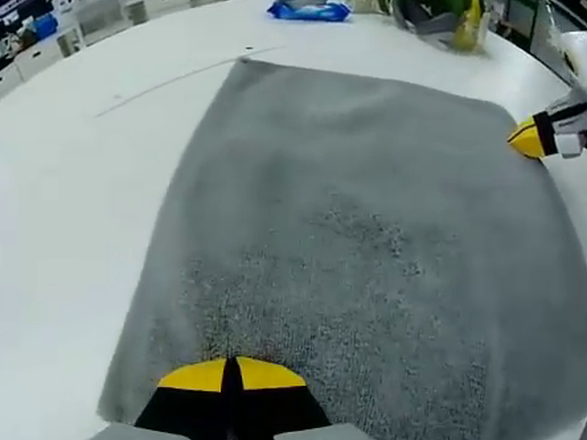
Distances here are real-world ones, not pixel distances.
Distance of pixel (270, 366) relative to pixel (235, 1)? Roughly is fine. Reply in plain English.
~101 centimetres

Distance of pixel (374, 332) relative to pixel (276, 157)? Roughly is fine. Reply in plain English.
~12 centimetres

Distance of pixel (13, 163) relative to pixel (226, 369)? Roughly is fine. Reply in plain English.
~38 centimetres

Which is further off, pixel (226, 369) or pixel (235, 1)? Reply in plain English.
Looks like pixel (235, 1).

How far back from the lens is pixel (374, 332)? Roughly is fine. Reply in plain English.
Pixel (374, 332) sits about 11 centimetres away.

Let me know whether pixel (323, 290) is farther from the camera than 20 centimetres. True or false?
false

